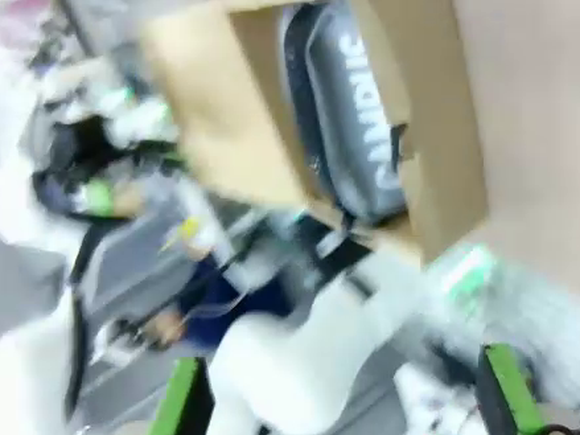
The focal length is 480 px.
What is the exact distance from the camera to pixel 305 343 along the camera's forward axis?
22.81 inches

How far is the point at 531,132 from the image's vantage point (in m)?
0.307

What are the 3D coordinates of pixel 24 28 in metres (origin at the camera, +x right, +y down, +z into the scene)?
(-1.924, -1.376, 2.944)

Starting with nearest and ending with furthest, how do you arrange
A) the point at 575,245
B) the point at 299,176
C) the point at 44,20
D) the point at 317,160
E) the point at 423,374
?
1. the point at 575,245
2. the point at 317,160
3. the point at 299,176
4. the point at 423,374
5. the point at 44,20

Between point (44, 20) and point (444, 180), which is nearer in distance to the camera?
point (444, 180)

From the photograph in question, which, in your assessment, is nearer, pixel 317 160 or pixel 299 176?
pixel 317 160

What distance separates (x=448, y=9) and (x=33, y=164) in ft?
1.458

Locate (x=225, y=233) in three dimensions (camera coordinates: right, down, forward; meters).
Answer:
(-0.298, 0.072, 2.203)

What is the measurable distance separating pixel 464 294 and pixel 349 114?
0.413 metres

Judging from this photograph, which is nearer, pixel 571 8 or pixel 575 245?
pixel 571 8

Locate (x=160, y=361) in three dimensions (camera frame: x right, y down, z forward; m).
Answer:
(-1.142, 1.245, 3.989)

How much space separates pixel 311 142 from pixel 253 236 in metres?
1.954

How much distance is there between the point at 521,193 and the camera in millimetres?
350

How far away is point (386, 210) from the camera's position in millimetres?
423

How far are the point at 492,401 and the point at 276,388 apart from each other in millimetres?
455

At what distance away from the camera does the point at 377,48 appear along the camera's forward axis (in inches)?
11.20

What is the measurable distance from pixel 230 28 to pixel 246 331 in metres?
0.399

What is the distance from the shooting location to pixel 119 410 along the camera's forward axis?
144.49 inches

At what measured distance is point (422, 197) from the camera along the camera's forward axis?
0.343m

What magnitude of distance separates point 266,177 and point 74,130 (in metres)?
0.219

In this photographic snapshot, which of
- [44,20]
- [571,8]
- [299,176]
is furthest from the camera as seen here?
[44,20]

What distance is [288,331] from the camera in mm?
619

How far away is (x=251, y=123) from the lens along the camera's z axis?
49.1cm
